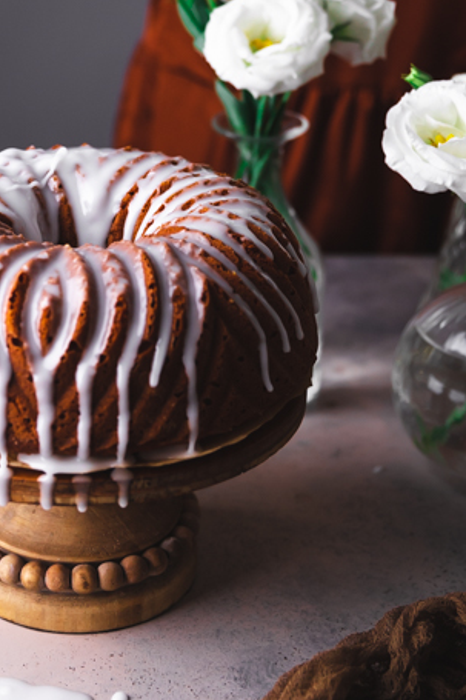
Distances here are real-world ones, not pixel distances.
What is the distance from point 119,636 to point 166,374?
239 mm

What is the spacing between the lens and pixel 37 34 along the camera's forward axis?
2.24 meters

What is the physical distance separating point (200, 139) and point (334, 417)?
522 millimetres

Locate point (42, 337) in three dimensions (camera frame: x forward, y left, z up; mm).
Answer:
(810, 125, 8)

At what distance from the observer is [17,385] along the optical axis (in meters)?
0.82

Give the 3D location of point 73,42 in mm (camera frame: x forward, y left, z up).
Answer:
(2253, 299, 575)

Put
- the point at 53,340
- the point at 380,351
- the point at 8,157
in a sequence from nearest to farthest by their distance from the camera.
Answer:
the point at 53,340, the point at 8,157, the point at 380,351

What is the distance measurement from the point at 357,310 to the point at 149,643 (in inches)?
23.5

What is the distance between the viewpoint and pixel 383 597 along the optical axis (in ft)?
3.31

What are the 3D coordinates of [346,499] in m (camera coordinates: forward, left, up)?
(1.13, -0.10, -0.13)

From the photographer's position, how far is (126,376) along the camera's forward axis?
82cm

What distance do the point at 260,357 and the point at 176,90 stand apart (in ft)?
2.67

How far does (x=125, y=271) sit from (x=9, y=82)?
1553mm

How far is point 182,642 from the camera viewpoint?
3.13 feet

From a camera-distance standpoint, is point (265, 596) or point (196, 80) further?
point (196, 80)

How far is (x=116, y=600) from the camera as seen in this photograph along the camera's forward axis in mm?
950

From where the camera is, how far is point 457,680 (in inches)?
36.3

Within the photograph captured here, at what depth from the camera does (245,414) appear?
88 centimetres

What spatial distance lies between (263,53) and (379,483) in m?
0.41

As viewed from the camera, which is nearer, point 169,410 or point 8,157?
point 169,410

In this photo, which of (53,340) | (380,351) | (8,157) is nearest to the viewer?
(53,340)

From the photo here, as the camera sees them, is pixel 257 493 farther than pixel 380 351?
No

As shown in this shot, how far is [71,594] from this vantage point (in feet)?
3.10
